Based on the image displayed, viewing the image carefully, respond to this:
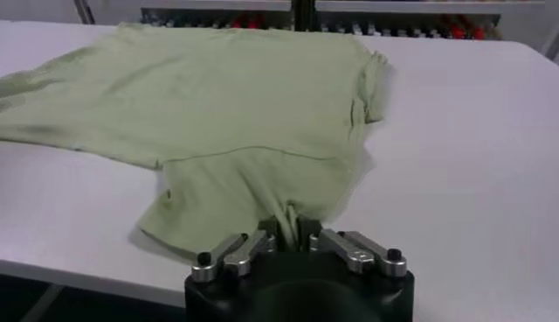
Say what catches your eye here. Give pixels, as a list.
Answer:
- shirt (237, 114)

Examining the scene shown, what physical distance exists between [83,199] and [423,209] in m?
0.364

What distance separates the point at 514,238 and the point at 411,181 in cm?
10.3

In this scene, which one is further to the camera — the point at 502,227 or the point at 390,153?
the point at 390,153

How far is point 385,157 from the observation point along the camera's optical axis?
0.349m

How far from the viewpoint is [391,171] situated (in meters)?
0.332

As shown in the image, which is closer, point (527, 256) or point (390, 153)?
point (527, 256)

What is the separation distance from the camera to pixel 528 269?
0.244m

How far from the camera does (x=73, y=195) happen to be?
0.315m

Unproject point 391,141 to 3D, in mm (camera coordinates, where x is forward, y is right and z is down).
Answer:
(371, 142, -27)

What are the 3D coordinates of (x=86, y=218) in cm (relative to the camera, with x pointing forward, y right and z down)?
(29.3, -20.2, 5.8)

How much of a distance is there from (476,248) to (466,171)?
0.104m

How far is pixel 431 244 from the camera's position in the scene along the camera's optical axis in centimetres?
26.3

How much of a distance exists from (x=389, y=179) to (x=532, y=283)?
5.75 inches

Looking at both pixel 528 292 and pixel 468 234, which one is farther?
pixel 468 234

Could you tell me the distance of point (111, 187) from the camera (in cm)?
32.2

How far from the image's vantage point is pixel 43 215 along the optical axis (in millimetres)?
297

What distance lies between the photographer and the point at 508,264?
0.248 m
